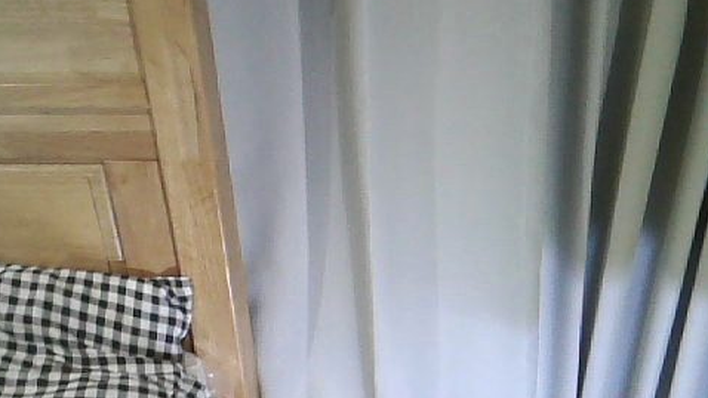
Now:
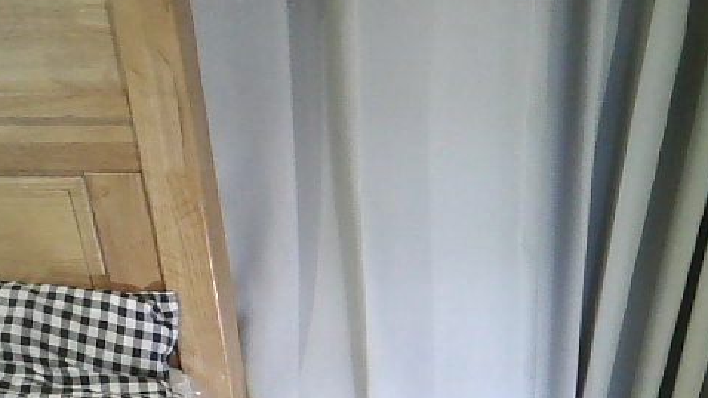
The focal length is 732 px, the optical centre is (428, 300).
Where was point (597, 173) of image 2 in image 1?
[599, 166]
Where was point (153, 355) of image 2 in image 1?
[168, 338]
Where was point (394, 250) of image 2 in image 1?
[401, 239]
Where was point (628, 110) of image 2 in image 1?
[629, 103]
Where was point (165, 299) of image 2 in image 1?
[179, 284]
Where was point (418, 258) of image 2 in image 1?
[424, 246]
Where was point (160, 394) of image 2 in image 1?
[175, 375]
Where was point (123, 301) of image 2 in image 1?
[139, 285]
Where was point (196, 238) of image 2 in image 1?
[210, 226]
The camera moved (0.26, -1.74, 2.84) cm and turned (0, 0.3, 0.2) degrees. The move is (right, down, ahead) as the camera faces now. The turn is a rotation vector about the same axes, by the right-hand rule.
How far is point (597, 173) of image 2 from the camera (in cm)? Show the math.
Same point in image 1: (599, 166)
Lens distortion: small
Corrected for the turn = (599, 166) rotated by (0, -0.3, -0.2) degrees = (594, 166)
Shift in y = 166 - 173 = -7 px, too small to triangulate
Estimated depth ≈ 103.6 cm
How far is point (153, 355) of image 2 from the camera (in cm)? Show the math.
Same point in image 1: (168, 338)
Lens distortion: small
Corrected for the turn = (168, 338) rotated by (0, -0.3, -0.2) degrees = (164, 339)
Shift in y = 339 - 355 = -16 px
Pixels from centre = 339 - 300 = 39 px
Depth = (focal length * move down - pixels from centre * move ahead) / shift = (732 * (-1.74) - 39 * 2.84) / (-16) = (-1273.68 - 110.76) / (-16) = -1384.44 / (-16) = 86.5 cm
